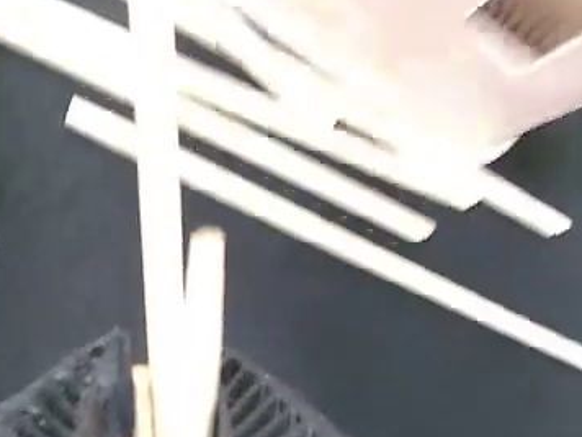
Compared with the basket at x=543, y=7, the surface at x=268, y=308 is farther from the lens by 4 cm.
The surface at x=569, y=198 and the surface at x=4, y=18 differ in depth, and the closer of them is the surface at x=4, y=18.
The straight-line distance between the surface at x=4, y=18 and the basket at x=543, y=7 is 15 cm.
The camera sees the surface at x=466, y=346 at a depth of 25 cm.
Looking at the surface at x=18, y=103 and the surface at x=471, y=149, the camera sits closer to the surface at x=18, y=103.
